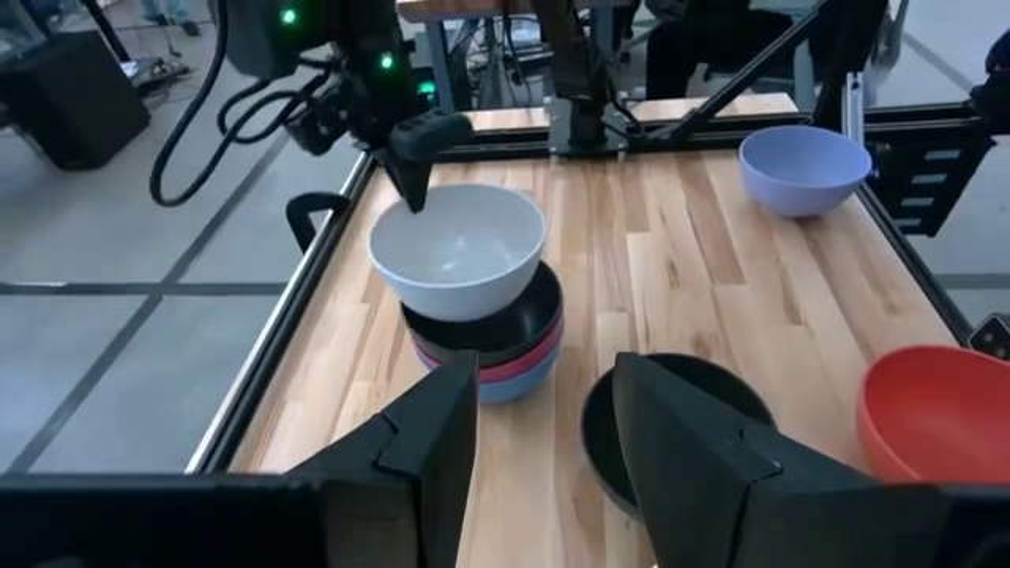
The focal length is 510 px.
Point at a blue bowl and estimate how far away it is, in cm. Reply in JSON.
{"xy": [805, 166], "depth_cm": 69.5}
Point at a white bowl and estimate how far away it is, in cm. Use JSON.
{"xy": [453, 253], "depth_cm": 47.9}
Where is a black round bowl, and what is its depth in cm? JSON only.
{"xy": [699, 371], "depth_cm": 45.2}
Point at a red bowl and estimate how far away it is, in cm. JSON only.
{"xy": [935, 393], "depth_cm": 43.3}
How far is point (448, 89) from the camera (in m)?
2.221
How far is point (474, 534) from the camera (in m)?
0.432
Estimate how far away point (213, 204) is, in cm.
263.1
